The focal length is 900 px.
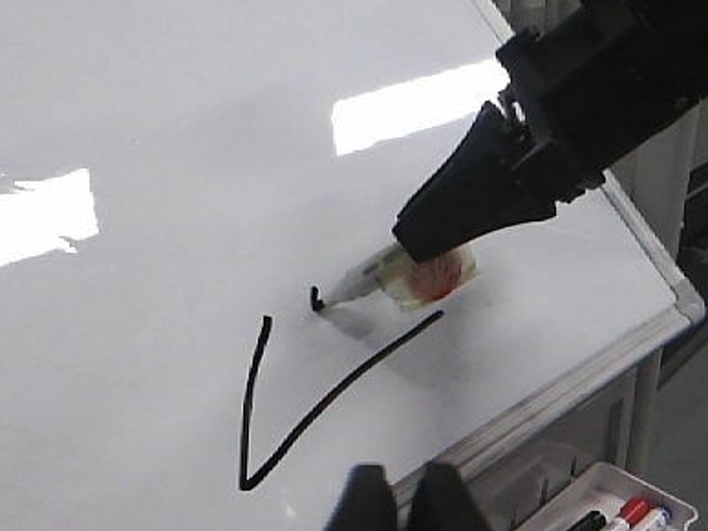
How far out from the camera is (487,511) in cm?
59.3

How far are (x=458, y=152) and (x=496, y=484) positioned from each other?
27.5 centimetres

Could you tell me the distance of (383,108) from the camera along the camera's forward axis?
0.553 m

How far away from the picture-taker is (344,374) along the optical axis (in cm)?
43.6

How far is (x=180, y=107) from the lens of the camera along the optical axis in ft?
1.519

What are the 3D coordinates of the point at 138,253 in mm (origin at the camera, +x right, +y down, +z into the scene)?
(-96, -5, 408)

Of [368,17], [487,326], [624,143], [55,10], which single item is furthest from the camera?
[368,17]

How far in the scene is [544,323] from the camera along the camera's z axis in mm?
536

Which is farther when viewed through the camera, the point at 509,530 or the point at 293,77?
the point at 509,530

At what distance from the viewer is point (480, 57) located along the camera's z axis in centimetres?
64.1

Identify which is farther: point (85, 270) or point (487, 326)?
point (487, 326)

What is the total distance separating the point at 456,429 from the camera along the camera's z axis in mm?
459

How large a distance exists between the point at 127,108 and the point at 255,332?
0.126m

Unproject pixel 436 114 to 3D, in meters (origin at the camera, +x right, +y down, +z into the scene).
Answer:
(0.053, -0.097, 0.579)

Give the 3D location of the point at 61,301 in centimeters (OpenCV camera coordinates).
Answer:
(-11.9, 1.5, 37.8)

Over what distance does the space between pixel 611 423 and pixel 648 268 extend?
0.461 ft

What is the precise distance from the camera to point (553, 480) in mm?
661

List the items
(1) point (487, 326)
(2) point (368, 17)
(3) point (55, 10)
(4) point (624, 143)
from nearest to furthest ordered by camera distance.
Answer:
1. (4) point (624, 143)
2. (3) point (55, 10)
3. (1) point (487, 326)
4. (2) point (368, 17)

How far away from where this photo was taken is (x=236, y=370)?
405 mm

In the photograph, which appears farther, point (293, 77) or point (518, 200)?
point (293, 77)

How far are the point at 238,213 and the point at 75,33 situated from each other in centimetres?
11.6

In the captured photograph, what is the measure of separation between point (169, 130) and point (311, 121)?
0.091 meters

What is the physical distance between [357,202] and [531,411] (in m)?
0.150
